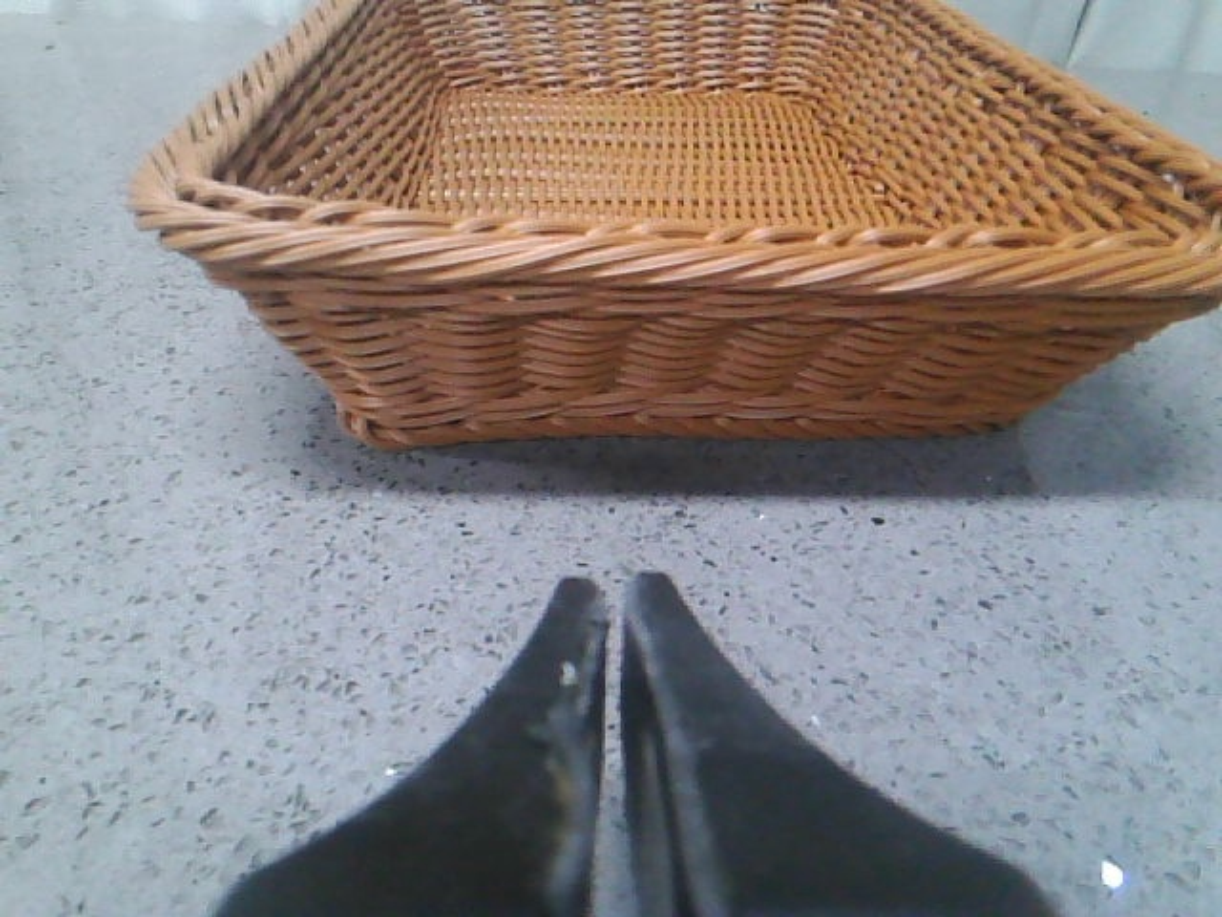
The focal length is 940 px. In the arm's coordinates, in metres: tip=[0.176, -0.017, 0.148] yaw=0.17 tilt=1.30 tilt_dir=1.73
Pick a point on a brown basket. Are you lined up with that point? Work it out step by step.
Brown basket: pixel (384, 214)
Going straight down, the gripper lands at: (582, 886)
Offset right in the image ≈ -0.043 m
Offset up in the image ≈ 0.087 m
Image right, in the arm's axes = (cos(yaw), sin(yaw)) = (cos(0.17), sin(0.17)) = (0.986, 0.169)
Image up, in the arm's axes = (-sin(yaw), cos(yaw)) = (-0.169, 0.986)
Move = offset right * image right + offset up * image up = -0.043 * (0.986, 0.169) + 0.087 * (-0.169, 0.986) = (-0.057, 0.079) m
Goal = tip + move = (0.176, -0.017) + (-0.057, 0.079) = (0.119, 0.062) m
Distance to move = sqrt((-0.057)^2 + 0.079^2) = 0.097 m
Lined up (within 0.02 m)? 0.097 >= 0.02, so no
